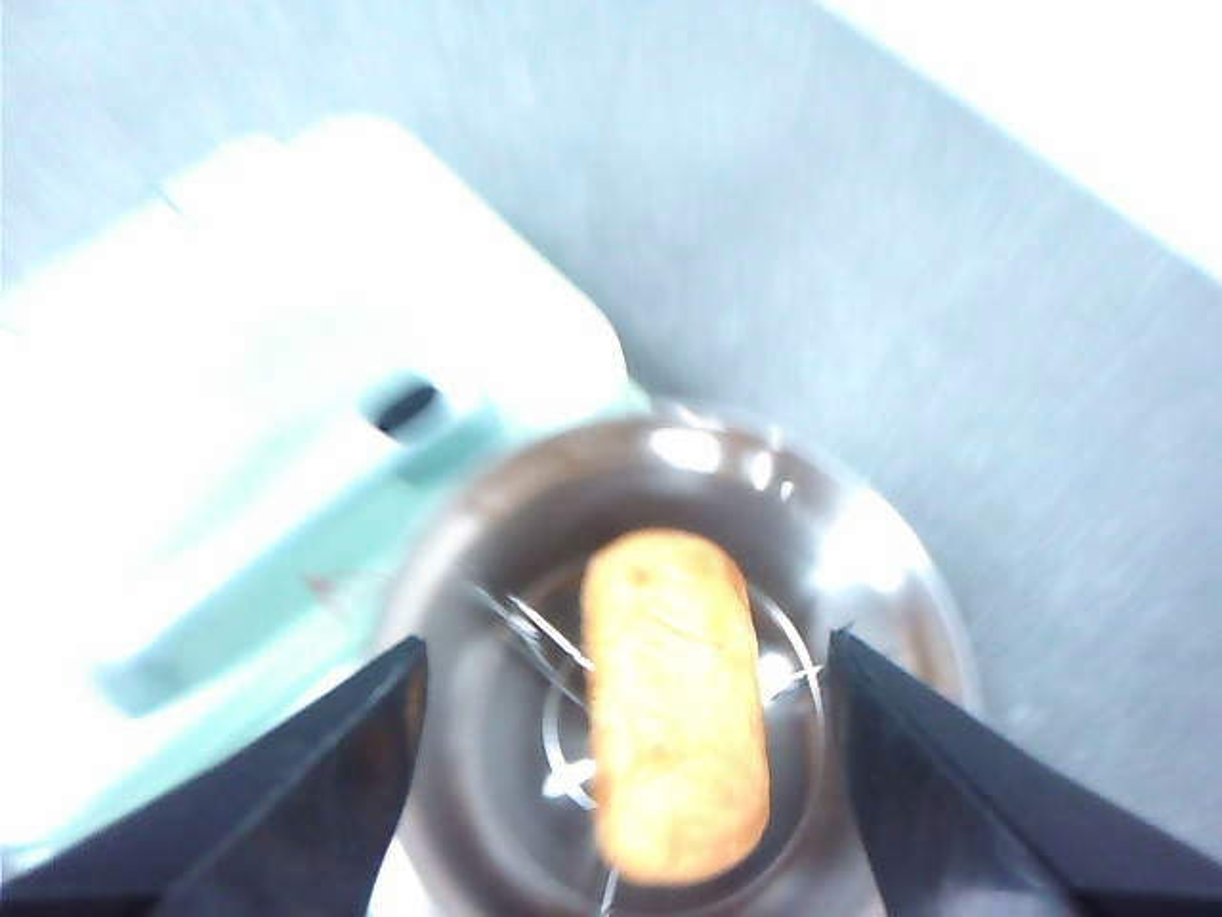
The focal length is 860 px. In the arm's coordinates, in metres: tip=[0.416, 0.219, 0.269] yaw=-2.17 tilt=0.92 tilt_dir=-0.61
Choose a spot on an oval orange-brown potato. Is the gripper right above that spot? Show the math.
Oval orange-brown potato: pixel (669, 705)
Spot straight below the gripper: (614, 801)
Gap right in the picture ≈ 0.013 m
Gap up in the picture ≈ 0.021 m
Picture right, in the arm's axes = (cos(yaw), sin(yaw)) = (cos(-2.17), sin(-2.17)) = (-0.564, -0.826)
Picture up, in the arm's axes = (-sin(yaw), cos(yaw)) = (0.826, -0.564)
Move = gap right · picture right + gap up · picture up = 0.013 · (-0.564, -0.826) + 0.021 · (0.826, -0.564) = (0.010, -0.023) m
Goal = tip + move = (0.416, 0.219) + (0.010, -0.023) = (0.426, 0.196) m
Length of the move = √(0.010² + (-0.023)²) = 0.025 m
Lined up (within 0.02 m)? 0.025 ≥ 0.02, so no
